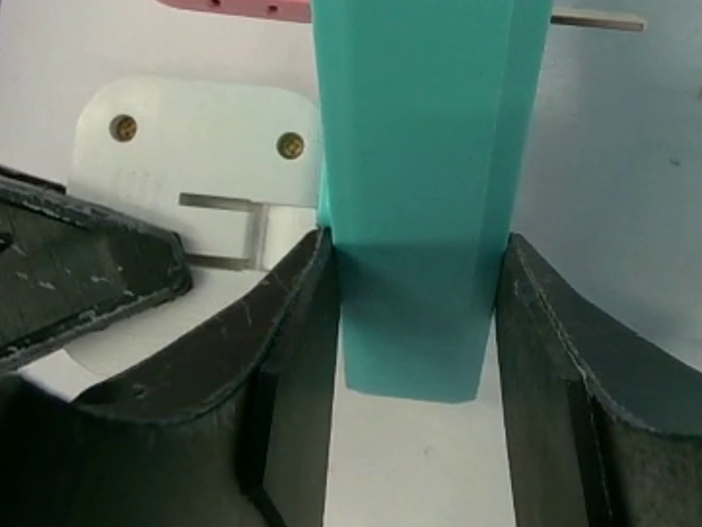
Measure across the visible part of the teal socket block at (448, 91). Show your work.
True span ≈ 3.0 cm
Opposite edges: (319, 85), (534, 96)
Span in the image = sqrt((534 - 319)^2 + (96 - 85)^2) = 215 px
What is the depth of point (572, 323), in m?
0.096
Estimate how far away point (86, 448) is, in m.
0.044
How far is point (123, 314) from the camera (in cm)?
15.5
